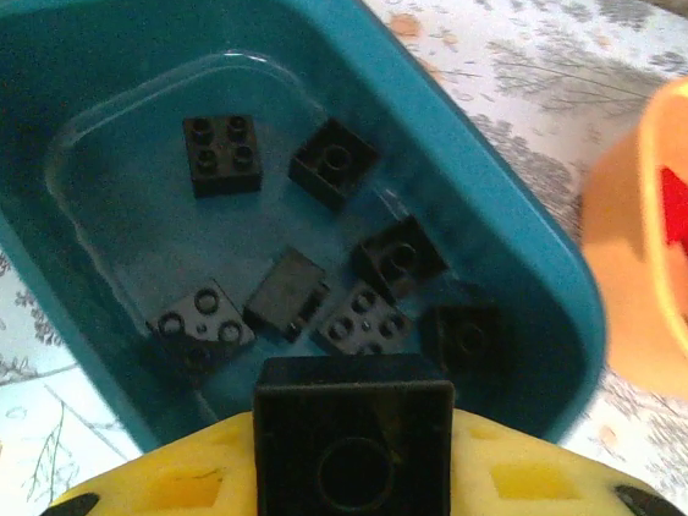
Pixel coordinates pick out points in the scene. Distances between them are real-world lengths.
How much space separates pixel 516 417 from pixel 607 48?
0.913 ft

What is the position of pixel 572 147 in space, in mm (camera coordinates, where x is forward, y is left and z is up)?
(291, -141, 68)

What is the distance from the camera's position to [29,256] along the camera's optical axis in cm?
14.2

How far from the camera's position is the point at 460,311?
214 mm

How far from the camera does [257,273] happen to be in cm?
22.1

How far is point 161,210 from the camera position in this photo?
22.0 cm

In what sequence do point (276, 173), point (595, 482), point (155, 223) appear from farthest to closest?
point (276, 173) > point (155, 223) > point (595, 482)

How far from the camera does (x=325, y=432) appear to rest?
7.2 cm

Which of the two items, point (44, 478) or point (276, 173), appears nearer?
point (44, 478)

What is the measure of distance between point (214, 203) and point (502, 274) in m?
0.138

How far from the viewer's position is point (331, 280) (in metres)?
0.226

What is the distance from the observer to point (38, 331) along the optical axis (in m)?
0.196

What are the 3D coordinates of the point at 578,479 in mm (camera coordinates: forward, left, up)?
(63, -32, -30)

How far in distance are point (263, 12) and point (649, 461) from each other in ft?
0.960

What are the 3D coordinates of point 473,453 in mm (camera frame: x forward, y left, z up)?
(72, -20, -30)

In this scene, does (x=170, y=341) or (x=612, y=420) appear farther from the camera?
(x=612, y=420)

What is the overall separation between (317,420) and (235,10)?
219 mm

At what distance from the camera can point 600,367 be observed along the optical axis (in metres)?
0.171

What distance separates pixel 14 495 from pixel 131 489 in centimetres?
15.6

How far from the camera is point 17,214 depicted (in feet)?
0.519

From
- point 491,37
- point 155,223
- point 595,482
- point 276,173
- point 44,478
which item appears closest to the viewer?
point 595,482

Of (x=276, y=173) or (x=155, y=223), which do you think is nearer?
(x=155, y=223)

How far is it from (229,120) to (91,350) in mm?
122
